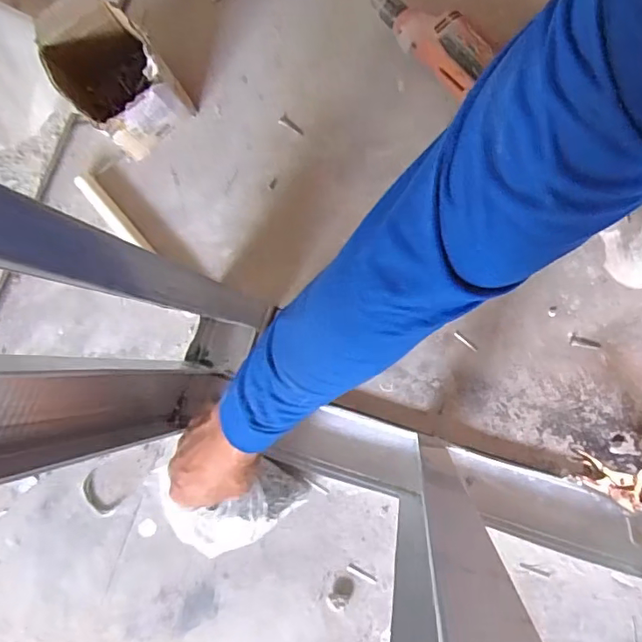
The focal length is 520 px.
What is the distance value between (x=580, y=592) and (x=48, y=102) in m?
0.865

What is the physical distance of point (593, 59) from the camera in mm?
172

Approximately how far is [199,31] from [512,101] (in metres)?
0.586

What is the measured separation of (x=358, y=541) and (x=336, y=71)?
58.6cm

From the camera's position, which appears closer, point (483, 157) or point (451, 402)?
point (483, 157)

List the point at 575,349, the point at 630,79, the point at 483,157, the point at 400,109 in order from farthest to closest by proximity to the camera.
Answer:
the point at 400,109, the point at 575,349, the point at 483,157, the point at 630,79

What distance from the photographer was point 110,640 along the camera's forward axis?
0.641m

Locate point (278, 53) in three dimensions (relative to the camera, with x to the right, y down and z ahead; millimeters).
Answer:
(-53, -357, 683)

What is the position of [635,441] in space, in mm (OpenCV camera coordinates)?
(366, 140, 562)

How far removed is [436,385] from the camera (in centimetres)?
60.8

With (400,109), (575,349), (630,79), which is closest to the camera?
(630,79)

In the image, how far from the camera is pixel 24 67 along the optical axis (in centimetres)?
69.2

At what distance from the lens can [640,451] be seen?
1.836 feet

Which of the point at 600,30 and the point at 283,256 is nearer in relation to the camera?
the point at 600,30

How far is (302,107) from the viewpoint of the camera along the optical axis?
669 millimetres

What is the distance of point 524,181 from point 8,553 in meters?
0.694

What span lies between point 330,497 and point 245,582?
130 mm

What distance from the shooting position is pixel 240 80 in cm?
67.5

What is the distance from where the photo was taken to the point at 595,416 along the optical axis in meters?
0.574

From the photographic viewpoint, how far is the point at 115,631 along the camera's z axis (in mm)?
641

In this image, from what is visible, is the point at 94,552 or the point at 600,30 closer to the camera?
the point at 600,30

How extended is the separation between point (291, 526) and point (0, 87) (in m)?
0.647

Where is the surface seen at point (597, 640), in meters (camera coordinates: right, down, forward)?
(0.306, 0.351, 0.554)
